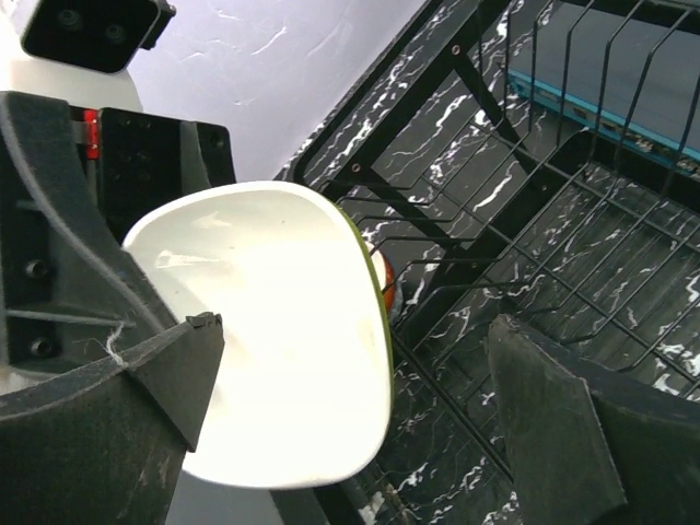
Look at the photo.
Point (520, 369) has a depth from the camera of 5 in.
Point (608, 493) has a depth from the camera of 3 in.
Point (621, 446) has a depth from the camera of 3 in.
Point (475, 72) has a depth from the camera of 12 in.
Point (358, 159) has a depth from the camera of 12 in.
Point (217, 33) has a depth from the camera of 25 in.
